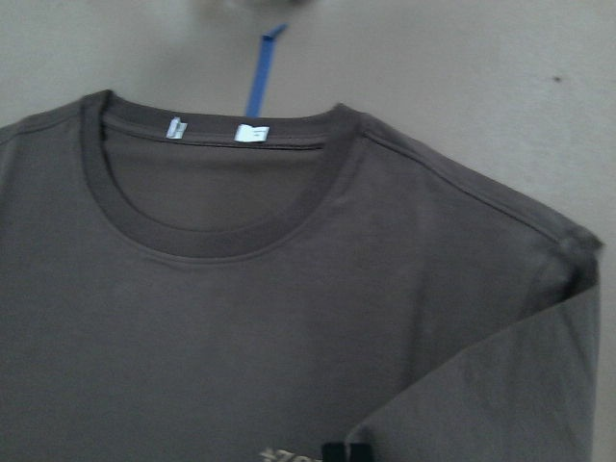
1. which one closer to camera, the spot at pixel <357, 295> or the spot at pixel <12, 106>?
the spot at pixel <357, 295>
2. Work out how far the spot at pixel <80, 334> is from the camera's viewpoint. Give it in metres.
about 0.277 metres
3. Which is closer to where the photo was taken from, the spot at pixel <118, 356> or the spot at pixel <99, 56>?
the spot at pixel <118, 356>
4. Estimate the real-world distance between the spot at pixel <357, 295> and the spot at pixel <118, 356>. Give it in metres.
about 0.148 metres
